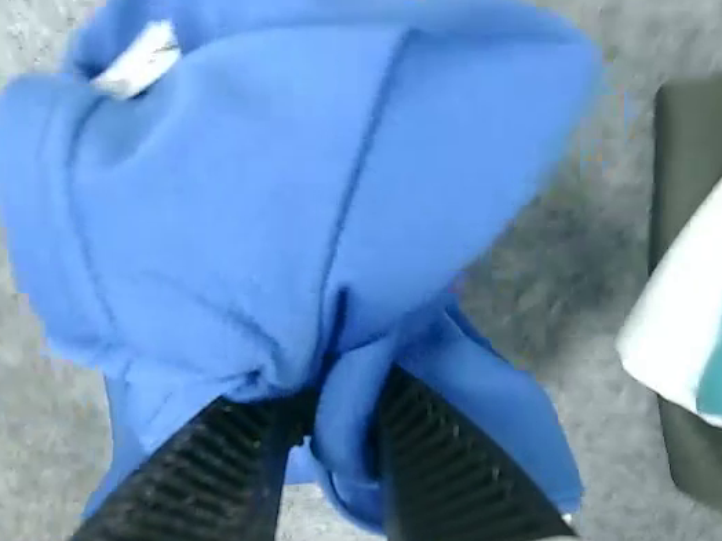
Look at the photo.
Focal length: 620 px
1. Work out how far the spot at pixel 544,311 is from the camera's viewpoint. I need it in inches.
9.1 in
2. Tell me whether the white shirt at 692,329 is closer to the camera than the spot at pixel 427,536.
nope
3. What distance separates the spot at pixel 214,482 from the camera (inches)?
3.7 in
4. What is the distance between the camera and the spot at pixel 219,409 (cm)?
11.1 cm
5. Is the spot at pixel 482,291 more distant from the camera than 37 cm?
nope
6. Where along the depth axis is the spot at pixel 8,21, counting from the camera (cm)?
21.6 cm
